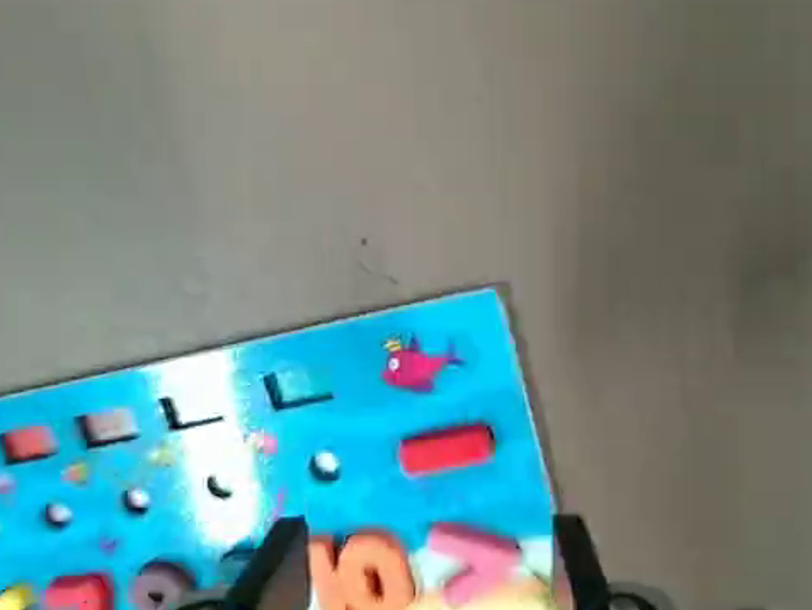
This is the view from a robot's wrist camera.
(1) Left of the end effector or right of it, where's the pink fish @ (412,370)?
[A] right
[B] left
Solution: [B] left
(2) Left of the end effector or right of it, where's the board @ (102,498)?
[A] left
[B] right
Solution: [A] left
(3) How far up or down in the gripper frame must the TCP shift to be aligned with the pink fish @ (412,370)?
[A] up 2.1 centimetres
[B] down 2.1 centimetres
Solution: [A] up 2.1 centimetres
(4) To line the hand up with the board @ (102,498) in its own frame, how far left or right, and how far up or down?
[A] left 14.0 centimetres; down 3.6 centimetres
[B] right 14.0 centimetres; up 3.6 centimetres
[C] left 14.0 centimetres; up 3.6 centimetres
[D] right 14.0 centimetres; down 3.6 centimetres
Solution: [A] left 14.0 centimetres; down 3.6 centimetres
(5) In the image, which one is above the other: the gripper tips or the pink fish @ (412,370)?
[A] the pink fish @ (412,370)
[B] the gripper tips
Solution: [A] the pink fish @ (412,370)
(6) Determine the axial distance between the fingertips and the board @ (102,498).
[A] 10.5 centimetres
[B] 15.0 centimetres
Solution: [A] 10.5 centimetres
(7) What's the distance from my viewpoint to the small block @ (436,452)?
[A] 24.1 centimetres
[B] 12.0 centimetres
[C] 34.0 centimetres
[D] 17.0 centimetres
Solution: [A] 24.1 centimetres
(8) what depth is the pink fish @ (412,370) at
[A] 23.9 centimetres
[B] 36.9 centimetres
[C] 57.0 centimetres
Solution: [A] 23.9 centimetres
